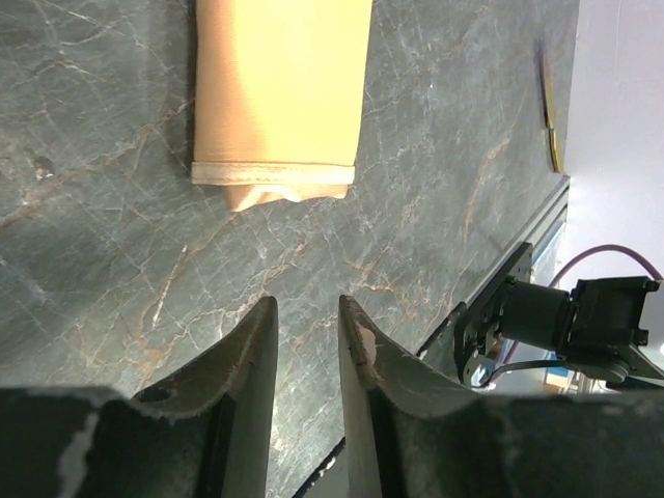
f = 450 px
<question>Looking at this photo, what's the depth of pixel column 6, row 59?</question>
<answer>11.4 cm</answer>
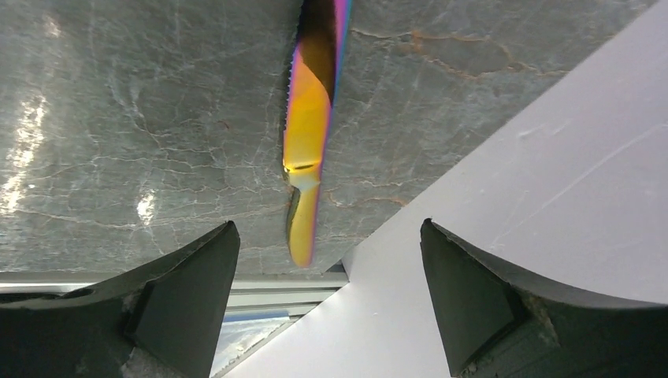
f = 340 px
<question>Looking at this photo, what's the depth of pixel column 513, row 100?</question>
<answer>18.0 cm</answer>
